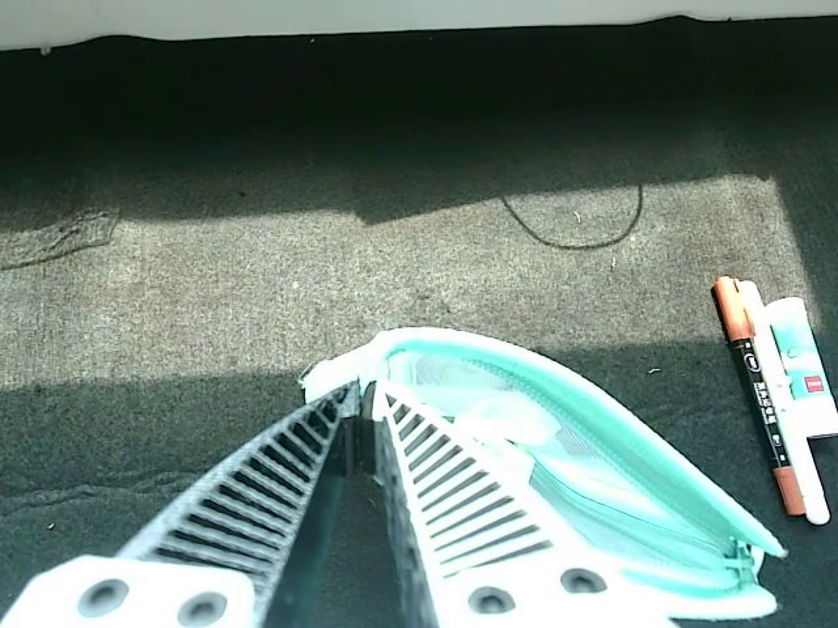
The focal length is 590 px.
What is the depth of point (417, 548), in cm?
9.0
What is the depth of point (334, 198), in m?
0.300
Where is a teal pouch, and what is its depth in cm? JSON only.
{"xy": [690, 550], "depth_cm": 22.4}
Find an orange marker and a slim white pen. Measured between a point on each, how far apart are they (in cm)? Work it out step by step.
Orange marker: pixel (737, 326), depth ≈ 30.1 cm
Slim white pen: pixel (790, 419), depth ≈ 29.3 cm
Gap in the image plane ≈ 5.0 cm
Depth gap = 30.1 - 29.3 = 0.8 cm
Straight-line distance = √(gap in the image plane² + depth gap²) = √(5.0² + 0.8²) = 5.1 cm
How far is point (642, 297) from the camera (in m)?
0.302
